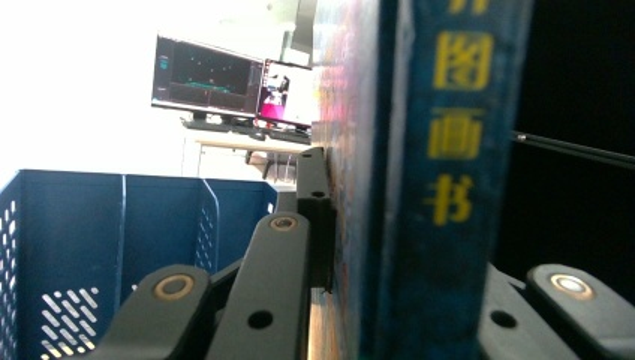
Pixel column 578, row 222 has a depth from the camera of 1.11 m.
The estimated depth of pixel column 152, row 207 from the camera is 0.36 m.
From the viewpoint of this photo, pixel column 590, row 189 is 1.08 m away.
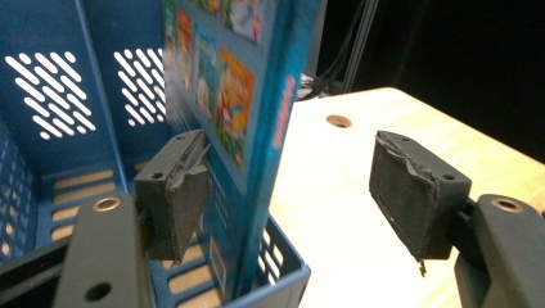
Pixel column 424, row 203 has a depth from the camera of 0.08 m.
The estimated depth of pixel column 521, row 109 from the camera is 1.03 m.
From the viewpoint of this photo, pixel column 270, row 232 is 0.19 m away.
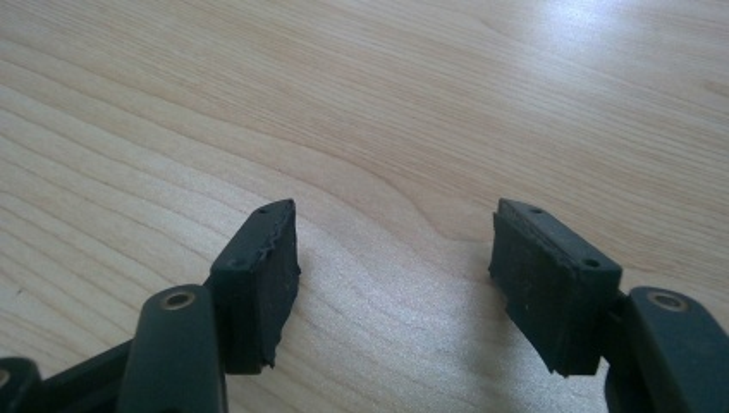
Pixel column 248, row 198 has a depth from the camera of 0.12 m.
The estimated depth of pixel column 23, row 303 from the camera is 0.11 m.
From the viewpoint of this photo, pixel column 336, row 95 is 0.15 m away.
